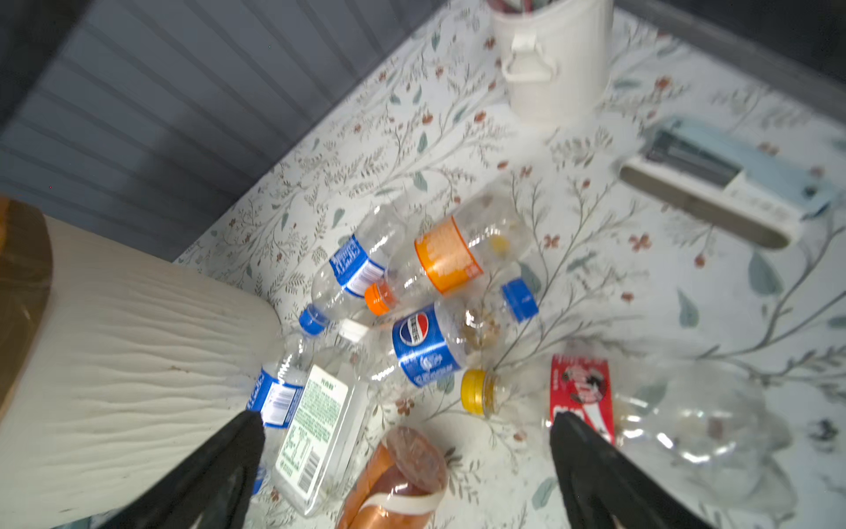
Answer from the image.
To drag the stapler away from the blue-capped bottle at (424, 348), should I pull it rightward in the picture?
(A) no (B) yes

(B)

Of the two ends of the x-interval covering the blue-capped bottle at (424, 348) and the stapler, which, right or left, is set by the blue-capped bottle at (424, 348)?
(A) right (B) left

(B)

